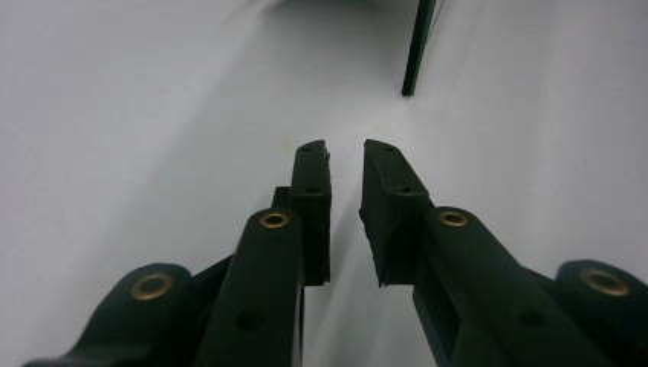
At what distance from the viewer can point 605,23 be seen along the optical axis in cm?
19.0

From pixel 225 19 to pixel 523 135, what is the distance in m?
0.16

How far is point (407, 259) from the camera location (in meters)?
0.08

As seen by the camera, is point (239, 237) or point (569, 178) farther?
point (569, 178)

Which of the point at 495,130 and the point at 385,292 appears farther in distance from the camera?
the point at 495,130

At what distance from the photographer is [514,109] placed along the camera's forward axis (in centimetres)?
15.8

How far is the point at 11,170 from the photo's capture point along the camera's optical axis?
0.13m

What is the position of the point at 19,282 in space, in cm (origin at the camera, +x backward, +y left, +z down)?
(-11.1, 10.3, 3.3)

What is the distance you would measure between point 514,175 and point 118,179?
0.16 metres

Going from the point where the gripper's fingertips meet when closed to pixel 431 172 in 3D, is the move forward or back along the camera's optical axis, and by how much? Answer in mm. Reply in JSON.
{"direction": "forward", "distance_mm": 32}

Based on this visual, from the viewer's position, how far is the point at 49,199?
0.408 ft

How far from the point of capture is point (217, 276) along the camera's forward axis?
0.06 metres

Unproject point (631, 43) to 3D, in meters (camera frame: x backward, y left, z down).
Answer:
(-0.185, -0.172, -0.078)

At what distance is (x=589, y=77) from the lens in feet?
0.56

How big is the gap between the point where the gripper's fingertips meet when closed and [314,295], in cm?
4.5

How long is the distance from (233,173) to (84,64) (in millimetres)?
92

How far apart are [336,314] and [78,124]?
13.1cm

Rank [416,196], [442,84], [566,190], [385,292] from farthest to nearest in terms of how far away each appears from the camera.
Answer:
1. [442,84]
2. [566,190]
3. [385,292]
4. [416,196]

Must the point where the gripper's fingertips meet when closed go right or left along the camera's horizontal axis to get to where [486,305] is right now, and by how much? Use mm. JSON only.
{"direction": "right", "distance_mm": 20}

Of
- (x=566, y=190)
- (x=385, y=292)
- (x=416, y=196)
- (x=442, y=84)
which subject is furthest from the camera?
(x=442, y=84)

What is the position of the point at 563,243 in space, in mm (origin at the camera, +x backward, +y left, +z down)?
(-129, -94, 24)

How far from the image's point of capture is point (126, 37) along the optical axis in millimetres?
161

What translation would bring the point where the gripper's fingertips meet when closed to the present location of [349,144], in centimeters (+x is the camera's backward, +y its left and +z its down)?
(-3.6, -0.6, -1.2)

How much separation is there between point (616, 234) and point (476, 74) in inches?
3.64

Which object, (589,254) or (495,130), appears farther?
(495,130)

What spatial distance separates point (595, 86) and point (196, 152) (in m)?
0.20

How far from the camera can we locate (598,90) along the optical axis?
0.17 metres
